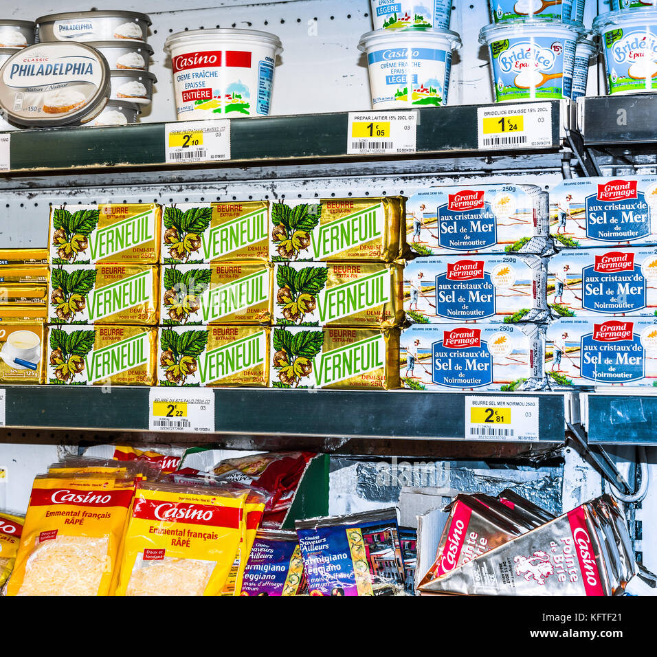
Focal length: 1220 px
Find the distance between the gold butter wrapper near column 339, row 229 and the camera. 1150 mm.
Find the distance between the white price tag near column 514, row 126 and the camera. 1053 mm.
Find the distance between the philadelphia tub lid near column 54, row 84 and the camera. 1195 mm.
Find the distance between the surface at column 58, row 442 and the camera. 1469 mm.
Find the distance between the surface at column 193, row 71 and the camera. 1175 mm.
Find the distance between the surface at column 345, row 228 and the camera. 1149 mm.
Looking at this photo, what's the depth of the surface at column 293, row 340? 1150 mm.
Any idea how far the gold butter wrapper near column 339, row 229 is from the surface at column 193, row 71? 208 mm.
